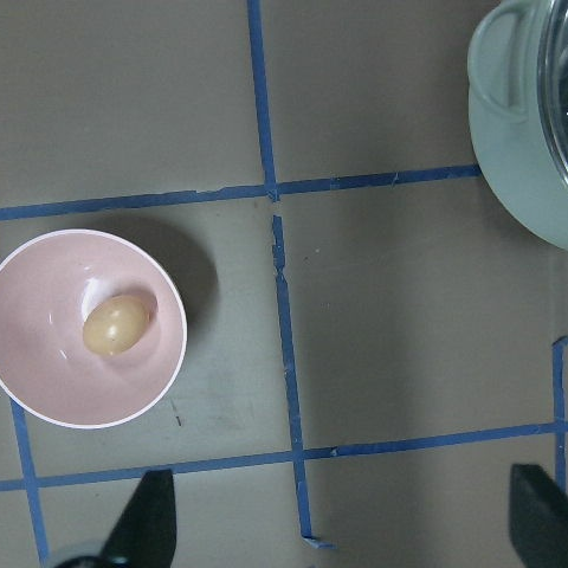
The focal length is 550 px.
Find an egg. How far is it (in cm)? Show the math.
Location: (115, 326)
Endpoints: (85, 345), (144, 306)
Apparent span = sqrt((144 - 85)**2 + (345 - 306)**2) = 71 px
Real span ~ 5.5 cm
Depth = focal length * real span / apparent span = 550 * 5.5 / 71 = 42.6 cm
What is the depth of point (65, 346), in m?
0.461
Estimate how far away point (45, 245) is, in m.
0.406
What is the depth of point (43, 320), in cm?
45.1
